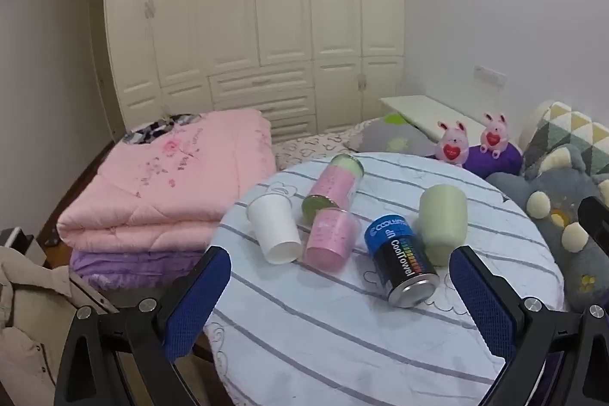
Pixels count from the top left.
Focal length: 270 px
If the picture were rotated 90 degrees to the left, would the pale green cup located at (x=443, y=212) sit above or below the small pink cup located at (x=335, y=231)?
Above
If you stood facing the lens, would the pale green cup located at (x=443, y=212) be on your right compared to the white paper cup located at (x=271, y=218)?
No
